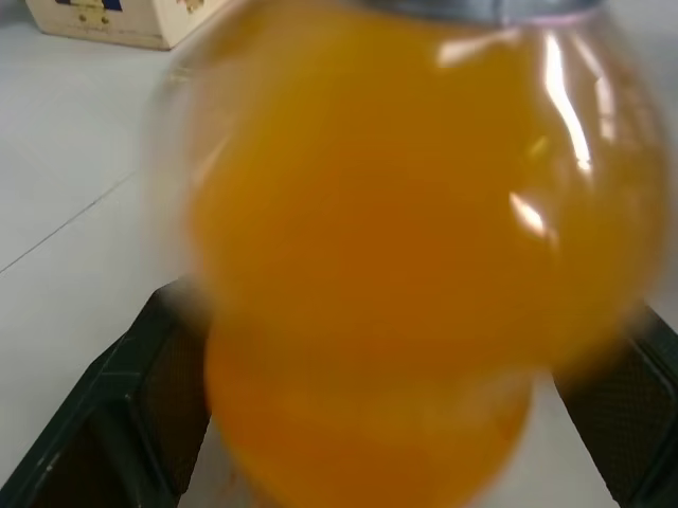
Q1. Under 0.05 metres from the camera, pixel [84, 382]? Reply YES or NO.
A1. NO

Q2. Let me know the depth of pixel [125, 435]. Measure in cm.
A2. 6 centimetres

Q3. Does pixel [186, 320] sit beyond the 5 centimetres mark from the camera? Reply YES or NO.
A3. YES

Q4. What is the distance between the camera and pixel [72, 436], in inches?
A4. 2 inches

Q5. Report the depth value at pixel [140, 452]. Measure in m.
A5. 0.06 metres

